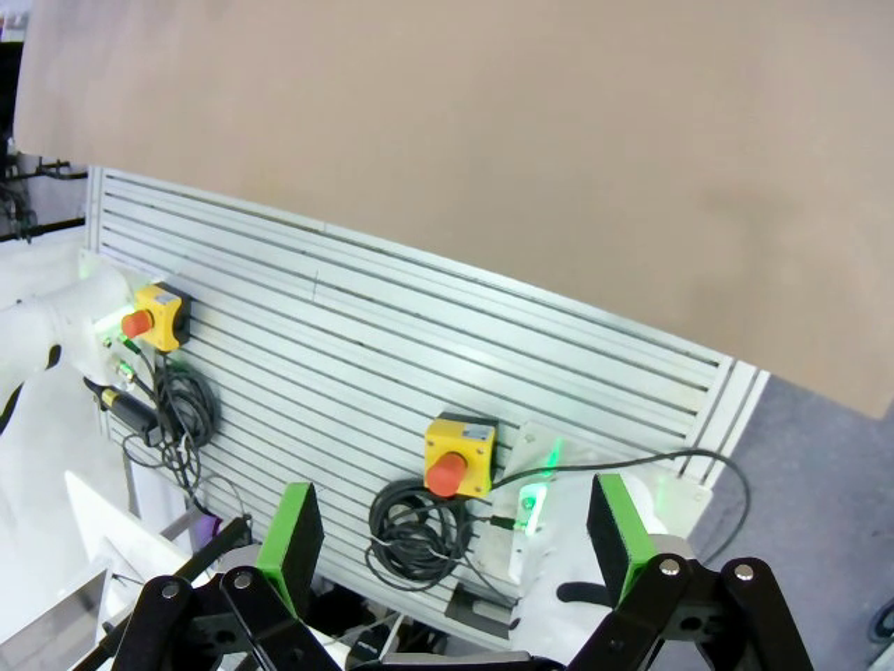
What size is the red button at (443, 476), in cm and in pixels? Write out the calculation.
Real size ≈ 4.9 cm
Endpoints: (435, 492), (457, 453)
Apparent size = √((457 − 435)² + (492 − 453)²) = 45 px
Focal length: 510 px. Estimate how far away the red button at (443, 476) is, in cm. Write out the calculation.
Depth = focal length × real size / apparent size = 510 × 4.9 / 45 = 55.5 cm
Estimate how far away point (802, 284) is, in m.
0.31
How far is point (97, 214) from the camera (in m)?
0.73
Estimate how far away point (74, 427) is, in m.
0.99
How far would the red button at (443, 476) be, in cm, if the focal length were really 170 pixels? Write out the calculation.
Depth = focal length × real size / apparent size = 170 × 4.9 / 45 = 18.5 cm
